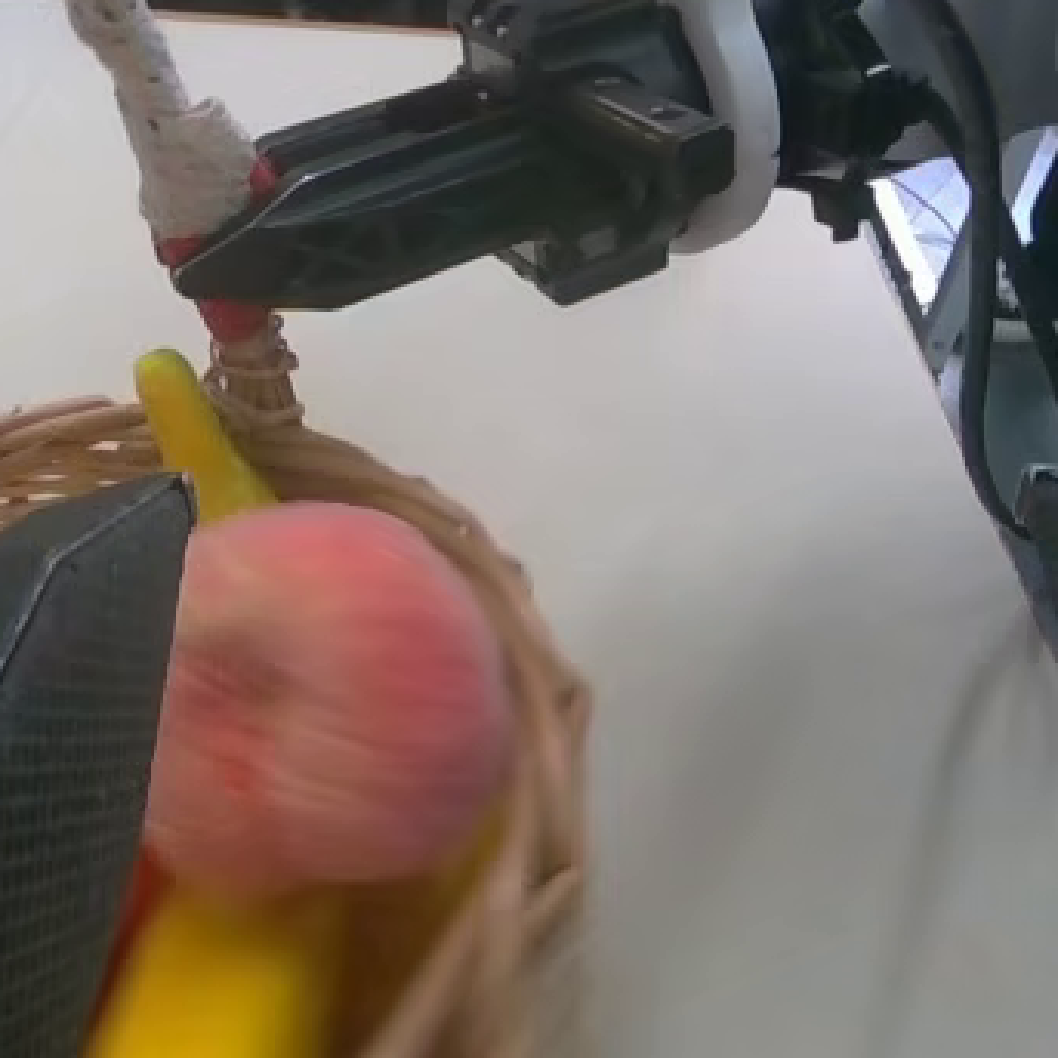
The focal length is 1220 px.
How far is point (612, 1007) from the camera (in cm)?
27.1
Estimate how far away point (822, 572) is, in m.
0.377
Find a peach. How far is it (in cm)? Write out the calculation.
Pixel: (319, 692)
Endpoints: (312, 884), (373, 509)
Size in the image = sqrt((373 - 312)**2 + (884 - 509)**2) = 380 px
Real size ~ 5.9 cm
Depth = focal length * real size / size in the image = 1220 * 5.9 / 380 = 18.9 cm
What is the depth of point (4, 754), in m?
0.064
